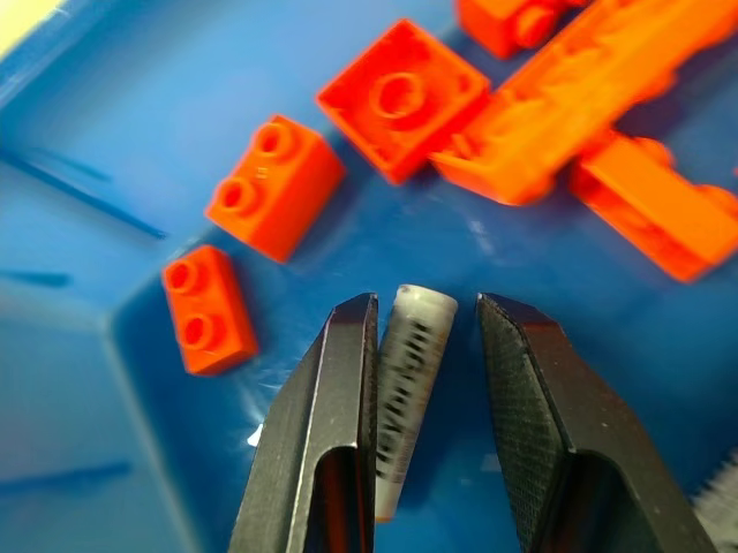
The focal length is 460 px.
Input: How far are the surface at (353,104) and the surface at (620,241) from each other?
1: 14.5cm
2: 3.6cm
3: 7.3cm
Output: 3
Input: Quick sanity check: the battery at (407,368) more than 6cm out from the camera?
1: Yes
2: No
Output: 1
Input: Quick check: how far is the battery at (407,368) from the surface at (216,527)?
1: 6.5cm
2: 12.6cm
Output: 1
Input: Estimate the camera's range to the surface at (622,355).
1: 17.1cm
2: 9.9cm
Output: 2
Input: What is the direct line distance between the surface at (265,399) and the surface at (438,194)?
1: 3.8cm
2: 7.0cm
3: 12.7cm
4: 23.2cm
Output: 2
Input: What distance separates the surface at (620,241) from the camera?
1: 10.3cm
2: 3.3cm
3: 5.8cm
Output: 1
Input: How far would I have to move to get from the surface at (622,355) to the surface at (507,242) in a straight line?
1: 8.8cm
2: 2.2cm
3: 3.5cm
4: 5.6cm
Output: 3
